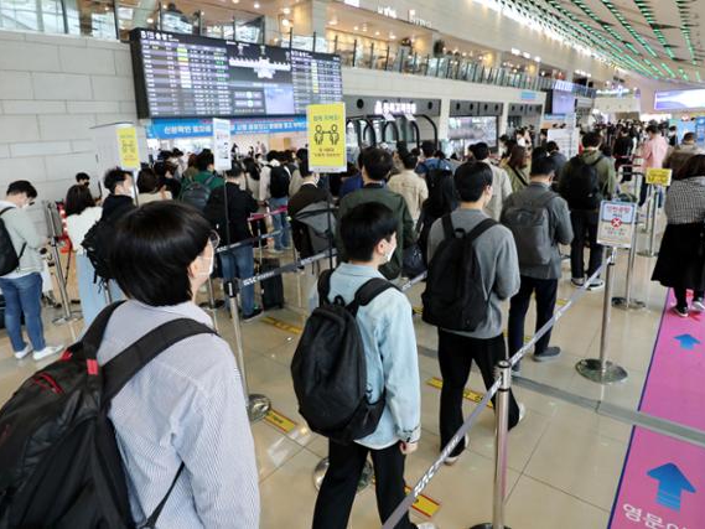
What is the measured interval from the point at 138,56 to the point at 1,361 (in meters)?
5.74

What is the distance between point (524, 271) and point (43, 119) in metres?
7.64

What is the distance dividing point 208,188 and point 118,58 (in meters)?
4.20

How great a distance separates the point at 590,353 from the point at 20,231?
16.9 feet

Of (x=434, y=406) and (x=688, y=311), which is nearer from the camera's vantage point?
(x=434, y=406)

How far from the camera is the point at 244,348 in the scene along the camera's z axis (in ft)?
14.8

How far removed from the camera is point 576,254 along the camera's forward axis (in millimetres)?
5777

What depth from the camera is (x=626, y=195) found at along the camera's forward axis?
5632mm

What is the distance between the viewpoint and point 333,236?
4.32 metres

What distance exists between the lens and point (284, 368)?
4110mm

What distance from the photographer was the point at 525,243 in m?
3.37

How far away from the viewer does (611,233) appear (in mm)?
3700

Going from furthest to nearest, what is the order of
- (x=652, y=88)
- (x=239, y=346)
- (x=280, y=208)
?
(x=652, y=88) → (x=280, y=208) → (x=239, y=346)

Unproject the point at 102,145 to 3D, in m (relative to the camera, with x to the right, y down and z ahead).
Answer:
(-3.75, -1.78, 6.88)

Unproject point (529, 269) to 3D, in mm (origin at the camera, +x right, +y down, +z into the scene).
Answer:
(1346, 38, 3486)

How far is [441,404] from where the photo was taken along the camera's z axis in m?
2.78

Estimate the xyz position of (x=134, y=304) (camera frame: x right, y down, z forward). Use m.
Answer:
(-0.54, 0.10, 1.13)

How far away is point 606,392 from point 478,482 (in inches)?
60.1

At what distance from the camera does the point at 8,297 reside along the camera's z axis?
4262 mm

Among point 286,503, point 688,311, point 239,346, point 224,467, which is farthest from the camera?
point 688,311

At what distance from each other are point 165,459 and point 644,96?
68.3 m

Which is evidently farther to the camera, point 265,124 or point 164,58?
point 265,124

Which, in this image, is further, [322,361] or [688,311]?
[688,311]
